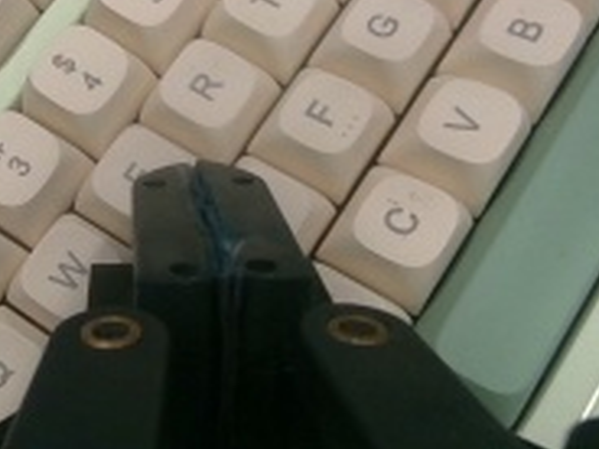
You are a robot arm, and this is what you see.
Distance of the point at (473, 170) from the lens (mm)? Close to 113 mm.
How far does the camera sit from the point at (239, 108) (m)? Estimated at 0.116 m.
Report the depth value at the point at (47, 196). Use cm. 10.7 cm.
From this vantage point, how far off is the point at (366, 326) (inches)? About 3.2 in from the camera.
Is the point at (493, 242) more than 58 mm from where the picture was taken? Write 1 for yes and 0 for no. 1
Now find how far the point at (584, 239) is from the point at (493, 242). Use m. Estimated: 0.012 m.
